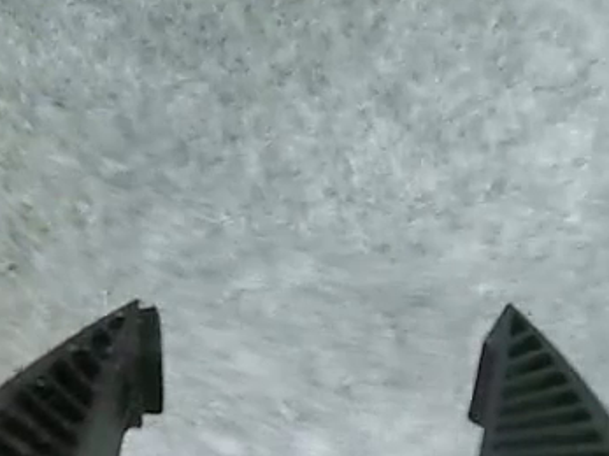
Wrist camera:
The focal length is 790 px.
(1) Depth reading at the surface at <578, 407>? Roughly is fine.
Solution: 11 cm.
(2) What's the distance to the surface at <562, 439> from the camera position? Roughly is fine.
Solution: 10 cm.
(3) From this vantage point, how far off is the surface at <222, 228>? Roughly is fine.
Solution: 16 cm.
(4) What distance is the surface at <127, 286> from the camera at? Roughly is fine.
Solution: 16 cm.
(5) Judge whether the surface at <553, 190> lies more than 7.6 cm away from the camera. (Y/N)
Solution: Y.
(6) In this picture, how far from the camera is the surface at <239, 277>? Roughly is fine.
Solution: 17 cm.
